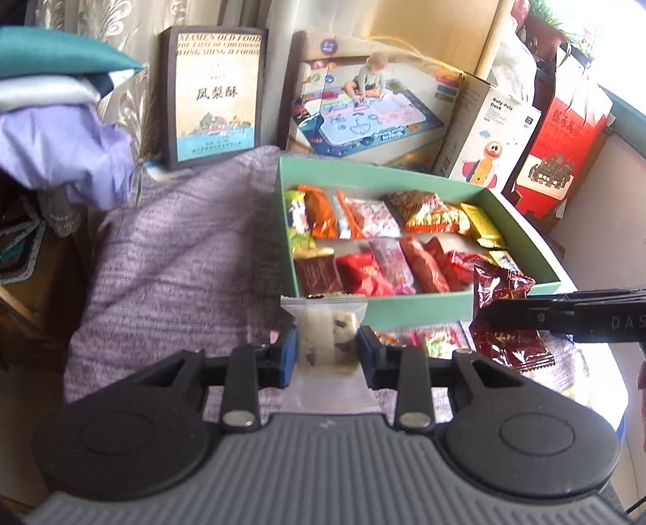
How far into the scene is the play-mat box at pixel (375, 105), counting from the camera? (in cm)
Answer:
47.6
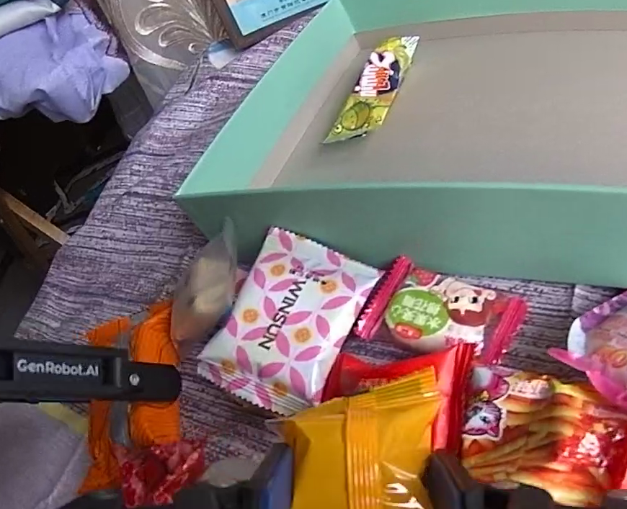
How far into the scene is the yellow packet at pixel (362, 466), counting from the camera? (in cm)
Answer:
12.8
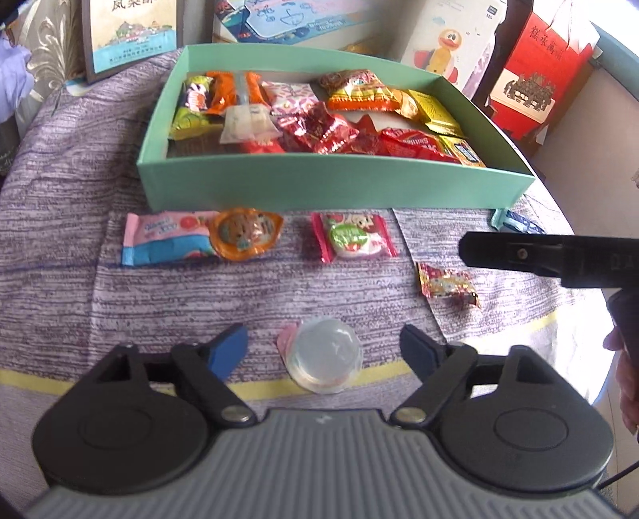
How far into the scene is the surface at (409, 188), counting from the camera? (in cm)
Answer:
23.6
